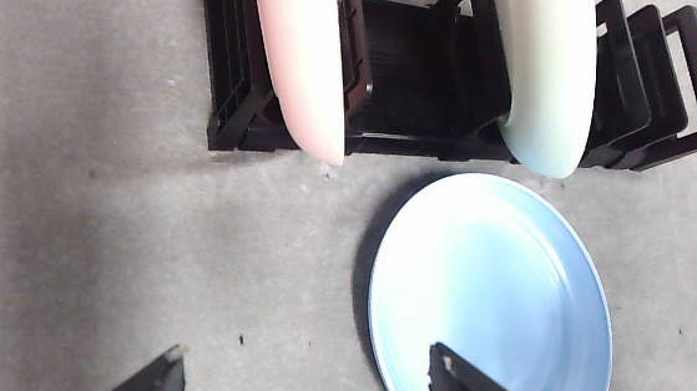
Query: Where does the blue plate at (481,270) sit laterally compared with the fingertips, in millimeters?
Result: Seen from the wrist camera, the blue plate at (481,270) is offset from the fingertips by 125 mm to the right.
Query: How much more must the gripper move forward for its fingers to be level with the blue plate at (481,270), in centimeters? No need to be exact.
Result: Along where the gripper points, the separation between its tips and the blue plate at (481,270) is 27 cm.
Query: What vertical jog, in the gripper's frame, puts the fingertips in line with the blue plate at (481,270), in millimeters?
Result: The TCP, moving up or down in the end effector's frame to center on the blue plate at (481,270), needs to go 102 mm down.
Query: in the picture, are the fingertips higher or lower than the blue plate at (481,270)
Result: The fingertips are lower in the picture.
